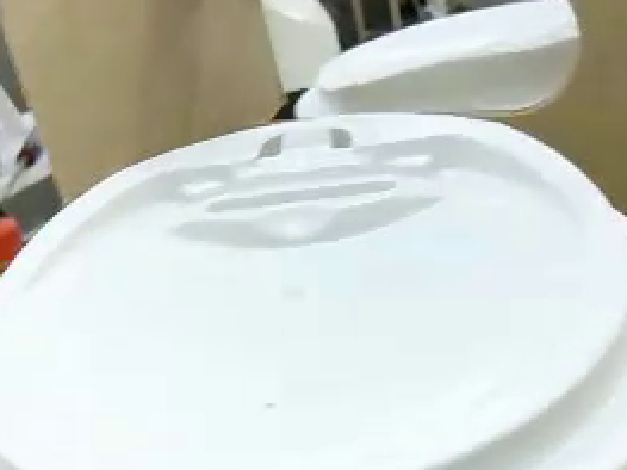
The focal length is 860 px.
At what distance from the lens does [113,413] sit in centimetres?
7.1

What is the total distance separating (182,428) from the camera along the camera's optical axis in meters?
0.068

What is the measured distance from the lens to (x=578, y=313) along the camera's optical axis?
7.2 centimetres

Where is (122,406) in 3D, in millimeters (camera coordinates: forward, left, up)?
(71, 16, -14)

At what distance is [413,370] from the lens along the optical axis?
0.228ft

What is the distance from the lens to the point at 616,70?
12.6 cm

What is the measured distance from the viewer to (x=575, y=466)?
2.59 inches

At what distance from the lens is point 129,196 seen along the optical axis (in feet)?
0.309

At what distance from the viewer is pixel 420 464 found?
62 millimetres

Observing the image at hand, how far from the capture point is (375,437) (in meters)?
0.065
